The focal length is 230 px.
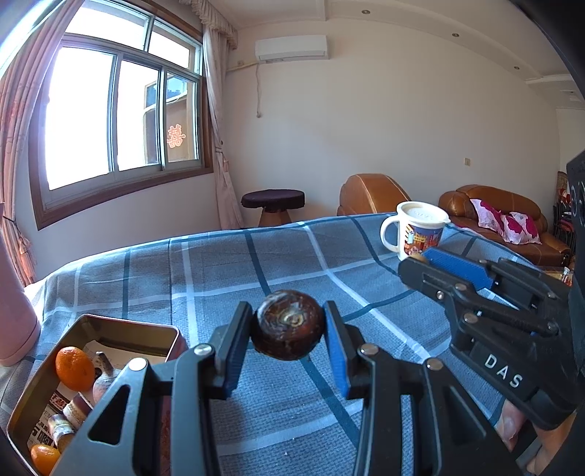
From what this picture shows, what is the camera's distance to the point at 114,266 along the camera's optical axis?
0.918 ft

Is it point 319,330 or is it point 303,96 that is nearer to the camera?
point 319,330

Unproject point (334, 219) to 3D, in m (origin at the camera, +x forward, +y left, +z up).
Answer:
(0.414, -0.091, 0.059)

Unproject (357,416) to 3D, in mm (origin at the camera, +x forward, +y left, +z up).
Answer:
(134, -56, -131)

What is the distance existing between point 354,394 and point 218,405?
138 mm

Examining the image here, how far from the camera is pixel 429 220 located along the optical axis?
30.8 cm

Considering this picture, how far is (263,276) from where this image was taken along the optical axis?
0.323 m

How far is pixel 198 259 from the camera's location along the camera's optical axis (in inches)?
12.63

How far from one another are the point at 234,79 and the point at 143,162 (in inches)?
60.46

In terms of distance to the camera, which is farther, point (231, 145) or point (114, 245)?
point (231, 145)

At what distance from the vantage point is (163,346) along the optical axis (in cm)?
18.7

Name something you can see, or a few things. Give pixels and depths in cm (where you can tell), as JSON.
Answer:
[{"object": "dark brown round fruit", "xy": [288, 335], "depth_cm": 10.0}, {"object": "pale bulb-shaped fruit", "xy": [104, 379]}, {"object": "open metal tin", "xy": [121, 326], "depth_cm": 17.6}]

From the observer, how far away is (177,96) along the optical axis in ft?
5.012

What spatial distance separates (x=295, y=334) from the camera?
0.330ft

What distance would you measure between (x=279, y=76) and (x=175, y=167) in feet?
4.945

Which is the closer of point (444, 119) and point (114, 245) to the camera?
point (114, 245)

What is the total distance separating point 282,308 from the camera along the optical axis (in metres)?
0.110

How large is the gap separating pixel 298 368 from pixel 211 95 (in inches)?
93.50
